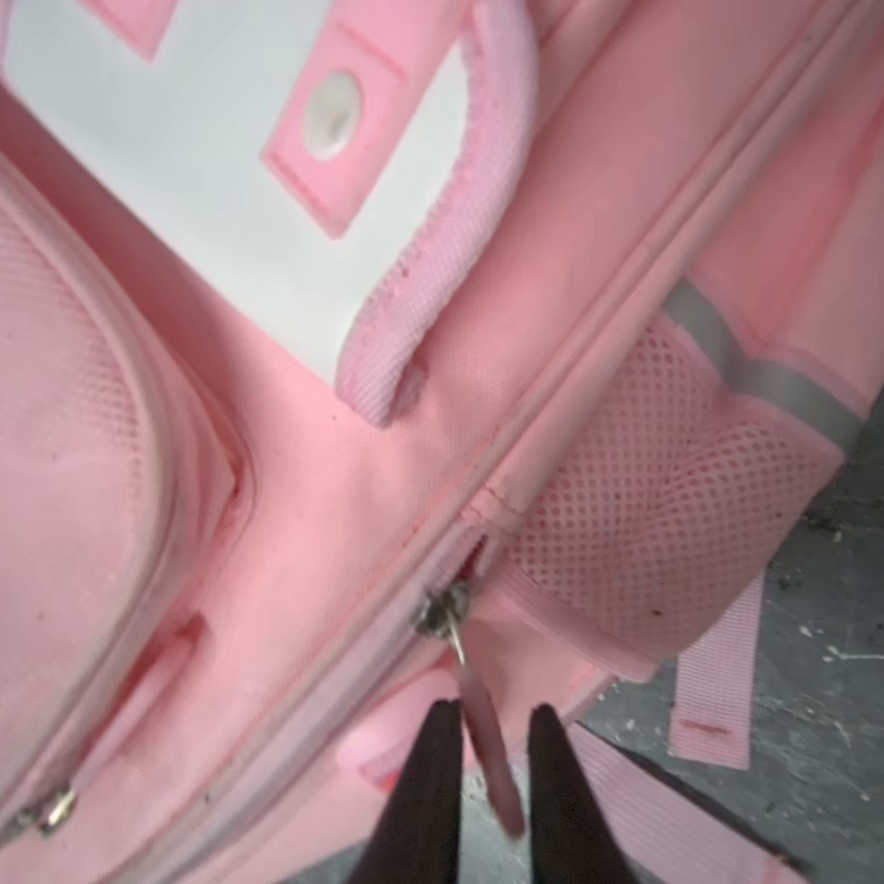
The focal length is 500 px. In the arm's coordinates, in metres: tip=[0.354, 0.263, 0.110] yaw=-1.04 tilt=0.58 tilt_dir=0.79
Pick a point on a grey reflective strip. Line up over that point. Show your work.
Grey reflective strip: at (762, 379)
Going straight down, the gripper lands at: (498, 701)
Gap right in the picture ≈ 0.060 m
Gap up in the picture ≈ 0.065 m
Picture right, in the arm's axes = (cos(yaw), sin(yaw)) = (cos(-1.04), sin(-1.04)) = (0.506, -0.862)
Picture up, in the arm's axes = (-sin(yaw), cos(yaw)) = (0.862, 0.506)
Move = gap right * picture right + gap up * picture up = 0.060 * (0.506, -0.862) + 0.065 * (0.862, 0.506) = (0.086, -0.019) m
Goal = tip + move = (0.354, 0.263) + (0.086, -0.019) = (0.440, 0.244) m
Length of the move = sqrt(0.086^2 + (-0.019)^2) = 0.088 m
Lined up before moving (within 0.02 m)? 0.088 >= 0.02, so no
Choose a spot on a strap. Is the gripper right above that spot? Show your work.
Strap: at (708, 710)
Going straight down, the gripper lands at: (498, 701)
Gap right in the picture ≈ 0.063 m
Gap up in the picture ≈ -0.032 m
Picture right, in the arm's axes = (cos(yaw), sin(yaw)) = (cos(-1.04), sin(-1.04)) = (0.506, -0.862)
Picture up, in the arm's axes = (-sin(yaw), cos(yaw)) = (0.862, 0.506)
Move = gap right * picture right + gap up * picture up = 0.063 * (0.506, -0.862) + (-0.032) * (0.862, 0.506) = (0.004, -0.070) m
Goal = tip + move = (0.354, 0.263) + (0.004, -0.070) = (0.358, 0.193) m
Length of the move = sqrt(0.004^2 + (-0.070)^2) = 0.070 m
Lined up (within 0.02 m)? 0.070 >= 0.02, so no
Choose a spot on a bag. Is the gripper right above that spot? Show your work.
Bag: at (329, 320)
Going straight down, the gripper lands at: (498, 701)
Gap right in the picture ≈ -0.026 m
Gap up in the picture ≈ 0.070 m
Picture right, in the arm's axes = (cos(yaw), sin(yaw)) = (cos(-1.04), sin(-1.04)) = (0.506, -0.862)
Picture up, in the arm's axes = (-sin(yaw), cos(yaw)) = (0.862, 0.506)
Move = gap right * picture right + gap up * picture up = -0.026 * (0.506, -0.862) + 0.070 * (0.862, 0.506) = (0.047, 0.058) m
Goal = tip + move = (0.354, 0.263) + (0.047, 0.058) = (0.401, 0.321) m
Length of the move = sqrt(0.047^2 + 0.058^2) = 0.075 m
Lined up (within 0.02 m)? 0.075 >= 0.02, so no
